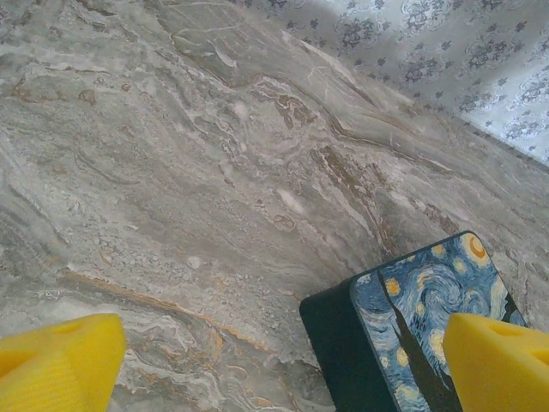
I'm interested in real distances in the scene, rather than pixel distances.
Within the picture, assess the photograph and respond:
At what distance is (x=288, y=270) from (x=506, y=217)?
402 mm

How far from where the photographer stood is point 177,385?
0.225 meters

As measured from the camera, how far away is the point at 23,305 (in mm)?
206

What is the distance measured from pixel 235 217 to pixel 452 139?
41.0 cm

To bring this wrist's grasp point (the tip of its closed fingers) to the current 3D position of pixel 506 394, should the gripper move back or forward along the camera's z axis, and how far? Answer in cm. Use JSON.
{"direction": "back", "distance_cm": 2.4}

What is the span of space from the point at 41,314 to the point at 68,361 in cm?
17.3

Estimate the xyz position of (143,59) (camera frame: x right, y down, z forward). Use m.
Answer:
(-0.125, -0.142, 0.323)

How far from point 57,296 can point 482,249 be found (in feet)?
1.157

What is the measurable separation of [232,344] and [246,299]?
0.036 meters

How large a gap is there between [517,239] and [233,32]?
1.620 ft

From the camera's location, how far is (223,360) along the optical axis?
9.63 inches

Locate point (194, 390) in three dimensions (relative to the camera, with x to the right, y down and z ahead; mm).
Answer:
(-54, 126, 228)

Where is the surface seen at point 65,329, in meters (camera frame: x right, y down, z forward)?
(-0.050, 0.030, 0.081)

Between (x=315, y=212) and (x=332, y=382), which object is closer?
(x=332, y=382)

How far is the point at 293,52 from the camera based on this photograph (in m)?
0.436

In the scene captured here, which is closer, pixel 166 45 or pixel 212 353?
pixel 212 353

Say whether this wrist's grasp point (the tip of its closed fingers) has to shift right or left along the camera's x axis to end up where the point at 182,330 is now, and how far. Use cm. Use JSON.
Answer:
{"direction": "left", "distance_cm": 6.7}

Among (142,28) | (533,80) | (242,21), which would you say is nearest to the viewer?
(142,28)

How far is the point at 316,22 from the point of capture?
0.446m

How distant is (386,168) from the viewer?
422 millimetres

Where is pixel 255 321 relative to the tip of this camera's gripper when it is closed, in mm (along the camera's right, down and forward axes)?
(-16, 57, 174)

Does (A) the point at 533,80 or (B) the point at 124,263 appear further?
(A) the point at 533,80

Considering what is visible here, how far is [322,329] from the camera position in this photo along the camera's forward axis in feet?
0.859

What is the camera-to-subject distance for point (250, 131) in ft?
1.140

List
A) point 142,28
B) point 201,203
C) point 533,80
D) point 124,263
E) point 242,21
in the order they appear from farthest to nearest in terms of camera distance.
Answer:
point 533,80 → point 242,21 → point 142,28 → point 201,203 → point 124,263

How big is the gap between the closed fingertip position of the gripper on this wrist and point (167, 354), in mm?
170

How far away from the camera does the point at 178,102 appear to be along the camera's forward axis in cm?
32.1
